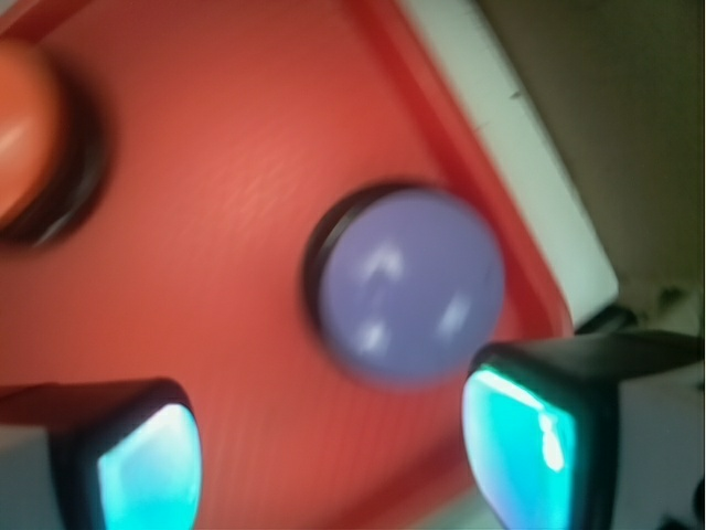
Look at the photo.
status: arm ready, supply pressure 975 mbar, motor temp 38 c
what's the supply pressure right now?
the supply pressure is 975 mbar.
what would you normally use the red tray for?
it's used for holding or carrying things.
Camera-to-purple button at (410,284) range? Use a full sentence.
From where the picture was taken, the purple button at (410,284) is about 5.3 in away.
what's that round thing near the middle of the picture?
it's a shiny purple dome-shaped button with a dark base.
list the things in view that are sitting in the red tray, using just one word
buttons
